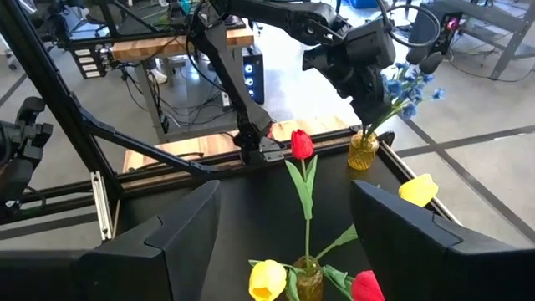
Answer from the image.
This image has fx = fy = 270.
(1) For the vase at (363, 146), is its width over 0.1 m? (yes/no)
Solution: no
(2) For the red tulip at (302, 141), is its width over 0.07 m? (yes/no)
Solution: no
(3) How far back from the lens is the yellow tulip at (268, 272)?
Solution: 0.244 m
(4) At what distance from the camera does the vase at (363, 146) appear?
Solution: 0.714 m
(5) From the camera, how far is the red tulip at (302, 141)?
Solution: 0.416 m
